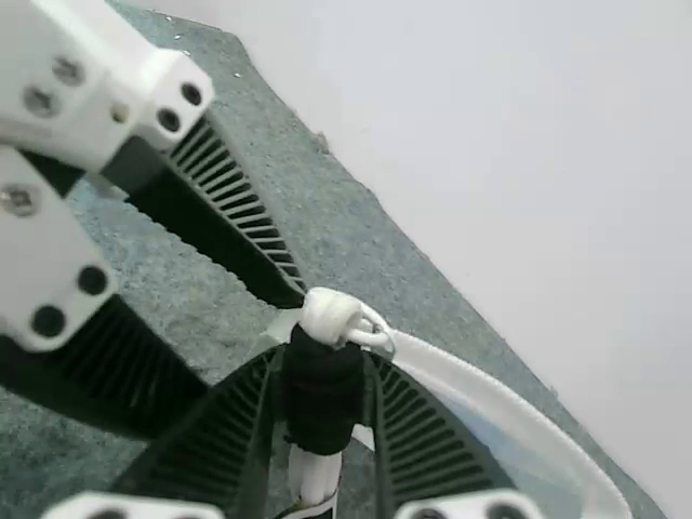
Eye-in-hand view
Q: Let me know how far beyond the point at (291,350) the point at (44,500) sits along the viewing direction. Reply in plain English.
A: By about 9.1 centimeters.
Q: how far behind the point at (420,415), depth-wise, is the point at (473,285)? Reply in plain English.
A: Close to 44.0 centimeters.
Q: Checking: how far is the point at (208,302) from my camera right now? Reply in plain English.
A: Somewhere near 34.4 centimeters.
